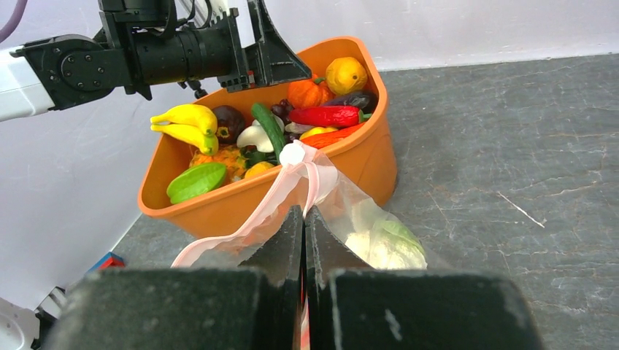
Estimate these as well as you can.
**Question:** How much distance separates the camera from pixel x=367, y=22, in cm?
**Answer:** 66.9 centimeters

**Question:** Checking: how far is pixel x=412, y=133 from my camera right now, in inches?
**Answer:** 21.7 inches

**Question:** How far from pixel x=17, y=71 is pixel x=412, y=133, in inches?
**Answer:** 20.3 inches

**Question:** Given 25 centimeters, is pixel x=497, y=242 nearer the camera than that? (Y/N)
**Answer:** N

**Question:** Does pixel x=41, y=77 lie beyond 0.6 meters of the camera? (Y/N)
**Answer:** N

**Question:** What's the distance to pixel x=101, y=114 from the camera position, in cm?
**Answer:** 72.2 centimeters

